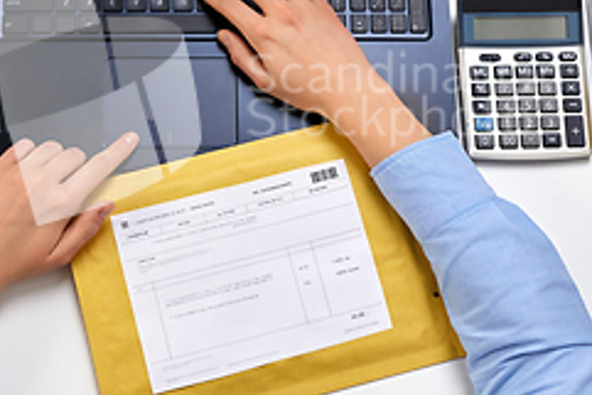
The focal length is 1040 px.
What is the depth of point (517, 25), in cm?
89.9
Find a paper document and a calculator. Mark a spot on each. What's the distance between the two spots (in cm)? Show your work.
Paper document: pixel (249, 276), depth ≈ 86.0 cm
Calculator: pixel (524, 77), depth ≈ 88.5 cm
Gap across the image ≈ 28.6 cm
Depth gap = 88.5 − 86.0 = 2.5 cm
Straight-line distance = √(gap across the image² + depth gap²) = √(28.6² + 2.5²) = 28.7 cm
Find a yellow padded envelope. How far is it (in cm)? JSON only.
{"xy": [273, 379], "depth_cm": 83.8}
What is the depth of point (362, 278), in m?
0.858
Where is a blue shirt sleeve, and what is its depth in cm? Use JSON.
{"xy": [512, 320], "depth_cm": 80.5}
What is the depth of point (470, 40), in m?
0.897
